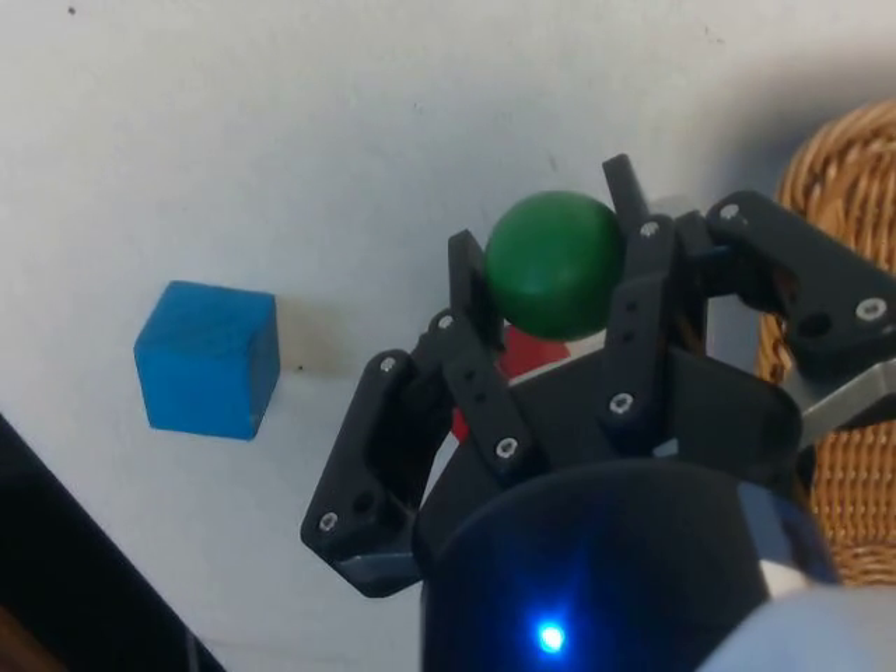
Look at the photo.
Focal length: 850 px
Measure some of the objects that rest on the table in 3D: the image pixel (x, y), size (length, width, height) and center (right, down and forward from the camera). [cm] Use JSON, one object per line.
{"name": "blue cube", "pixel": [206, 357], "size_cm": [5.1, 4.7, 5.1], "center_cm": [-10.7, 0.9, 39.4]}

